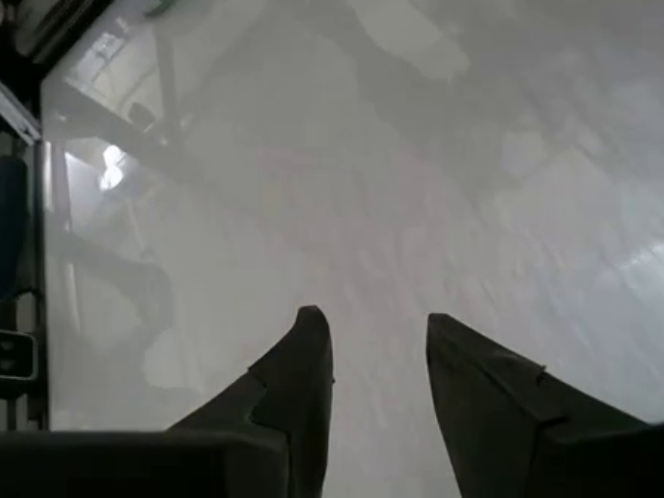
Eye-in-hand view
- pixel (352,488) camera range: 22.1 cm
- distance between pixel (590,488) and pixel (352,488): 19.4 cm
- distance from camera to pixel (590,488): 4.8 cm
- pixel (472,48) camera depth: 27.0 cm
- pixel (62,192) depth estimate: 48.8 cm
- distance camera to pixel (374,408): 22.9 cm
